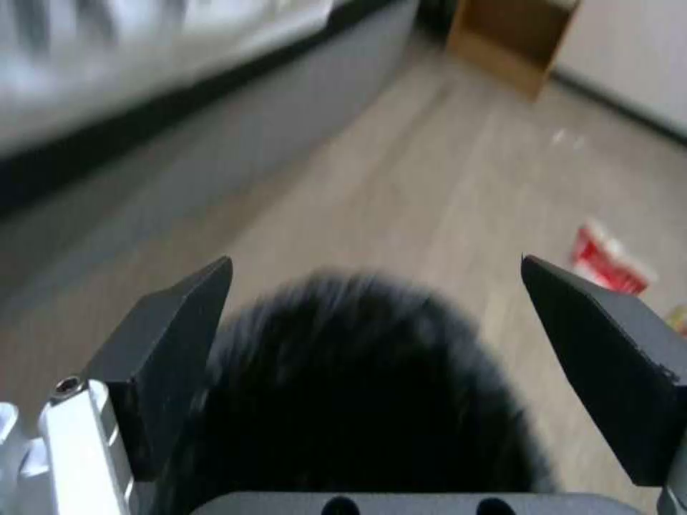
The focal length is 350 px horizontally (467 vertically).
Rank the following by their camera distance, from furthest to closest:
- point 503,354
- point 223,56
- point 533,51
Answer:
1. point 533,51
2. point 503,354
3. point 223,56

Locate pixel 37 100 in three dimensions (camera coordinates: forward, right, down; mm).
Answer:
(279, -246, -96)

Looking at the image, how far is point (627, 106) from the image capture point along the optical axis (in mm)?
1483

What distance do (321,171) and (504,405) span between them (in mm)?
632

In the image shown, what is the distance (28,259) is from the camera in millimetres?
435

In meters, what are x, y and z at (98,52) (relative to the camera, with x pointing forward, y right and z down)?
(0.299, -0.212, -0.134)

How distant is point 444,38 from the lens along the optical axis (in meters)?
1.530

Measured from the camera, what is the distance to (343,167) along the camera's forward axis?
84.1cm

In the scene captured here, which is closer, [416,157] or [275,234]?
[275,234]

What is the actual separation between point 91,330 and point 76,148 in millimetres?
212

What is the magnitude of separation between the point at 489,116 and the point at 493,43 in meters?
0.396

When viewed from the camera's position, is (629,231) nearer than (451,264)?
No

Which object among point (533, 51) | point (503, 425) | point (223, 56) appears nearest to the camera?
point (503, 425)

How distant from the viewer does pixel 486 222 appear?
849 mm

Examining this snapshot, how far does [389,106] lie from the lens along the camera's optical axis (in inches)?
42.04

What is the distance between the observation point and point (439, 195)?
2.843 feet

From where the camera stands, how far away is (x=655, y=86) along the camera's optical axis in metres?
1.409

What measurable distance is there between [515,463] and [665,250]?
1.075 meters

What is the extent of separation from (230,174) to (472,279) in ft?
1.675

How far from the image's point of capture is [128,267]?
0.552 metres

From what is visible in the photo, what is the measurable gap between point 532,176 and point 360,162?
0.539 meters

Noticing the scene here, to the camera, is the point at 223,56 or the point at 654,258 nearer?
the point at 223,56

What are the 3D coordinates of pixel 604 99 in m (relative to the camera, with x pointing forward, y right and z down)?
(1.513, 1.135, -0.527)
